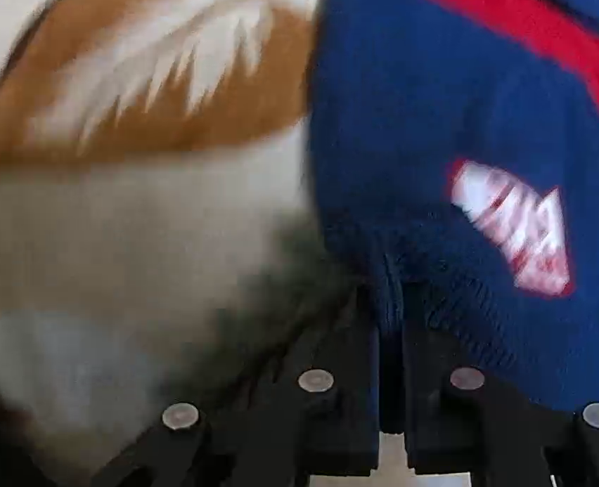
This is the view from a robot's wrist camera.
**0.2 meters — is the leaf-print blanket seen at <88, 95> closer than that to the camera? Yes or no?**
Yes.

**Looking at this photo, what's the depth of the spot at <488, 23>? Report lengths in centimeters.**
It's roughly 21.9 centimeters from the lens.

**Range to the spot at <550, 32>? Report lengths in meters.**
0.246 meters from the camera.

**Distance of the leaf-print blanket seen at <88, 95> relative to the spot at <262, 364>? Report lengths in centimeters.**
It comes to 10.7 centimeters.

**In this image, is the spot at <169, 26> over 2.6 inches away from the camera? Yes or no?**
Yes.

